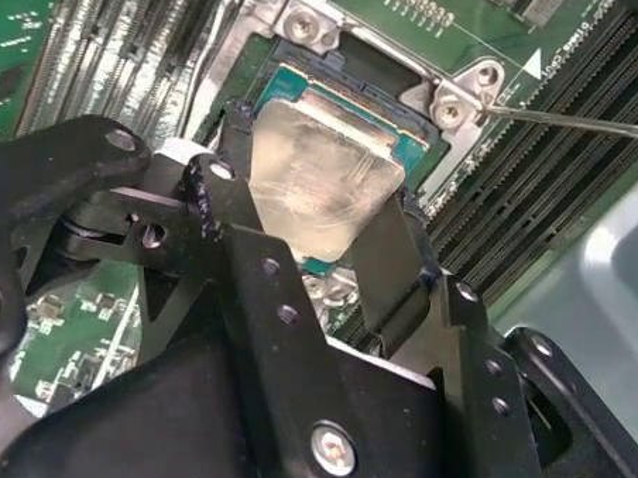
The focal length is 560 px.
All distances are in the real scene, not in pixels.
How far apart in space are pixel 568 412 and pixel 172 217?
79mm

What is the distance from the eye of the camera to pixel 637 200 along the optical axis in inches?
6.97

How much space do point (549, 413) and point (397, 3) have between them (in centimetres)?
9.9

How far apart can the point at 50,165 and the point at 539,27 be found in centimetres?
12.3

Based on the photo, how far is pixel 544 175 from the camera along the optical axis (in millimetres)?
170

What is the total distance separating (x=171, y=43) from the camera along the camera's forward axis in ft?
0.46

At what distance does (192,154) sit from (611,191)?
0.424 ft

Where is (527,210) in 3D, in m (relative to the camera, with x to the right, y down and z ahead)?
(0.064, -0.009, 0.177)

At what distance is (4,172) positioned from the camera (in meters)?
0.08

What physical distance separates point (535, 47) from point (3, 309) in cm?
14.0

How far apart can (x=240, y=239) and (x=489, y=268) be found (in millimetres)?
121

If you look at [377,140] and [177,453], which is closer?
[177,453]

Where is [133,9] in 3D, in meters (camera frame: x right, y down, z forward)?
(-0.046, -0.057, 0.133)

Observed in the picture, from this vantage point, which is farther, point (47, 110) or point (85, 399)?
point (47, 110)

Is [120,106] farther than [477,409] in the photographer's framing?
Yes

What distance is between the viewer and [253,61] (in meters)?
0.14

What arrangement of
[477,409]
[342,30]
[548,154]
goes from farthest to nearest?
[548,154] > [342,30] > [477,409]

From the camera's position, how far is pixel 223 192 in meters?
0.10

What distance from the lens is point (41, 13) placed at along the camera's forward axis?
122 mm

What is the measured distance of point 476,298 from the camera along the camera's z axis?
0.12m

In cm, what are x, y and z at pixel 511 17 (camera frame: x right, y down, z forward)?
(4.9, -5.7, 14.3)

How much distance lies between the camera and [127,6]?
0.435 ft

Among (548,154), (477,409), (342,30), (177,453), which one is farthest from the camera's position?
(548,154)
